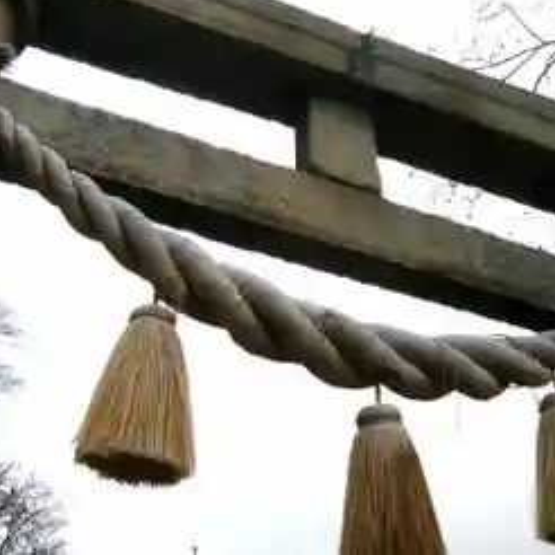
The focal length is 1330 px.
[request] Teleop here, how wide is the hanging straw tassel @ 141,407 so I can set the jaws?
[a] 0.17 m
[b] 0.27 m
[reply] b
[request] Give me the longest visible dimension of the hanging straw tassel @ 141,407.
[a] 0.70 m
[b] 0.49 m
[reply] b
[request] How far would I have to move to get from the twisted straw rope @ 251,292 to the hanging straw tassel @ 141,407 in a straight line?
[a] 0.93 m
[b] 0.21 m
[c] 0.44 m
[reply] c
